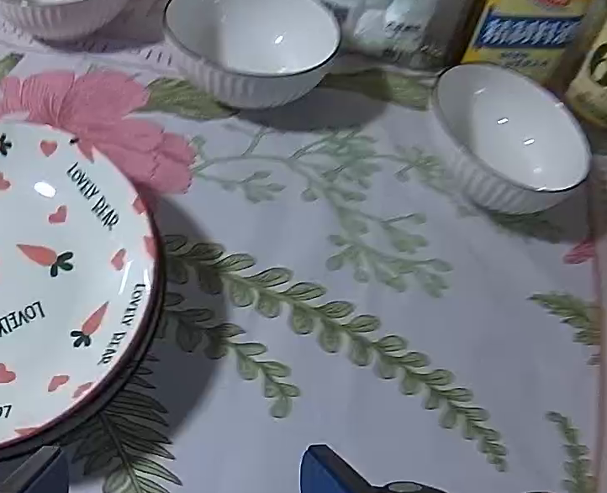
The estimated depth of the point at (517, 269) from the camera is 414 mm.
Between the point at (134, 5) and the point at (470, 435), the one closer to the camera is the point at (470, 435).
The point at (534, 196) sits 381 mm from the camera.
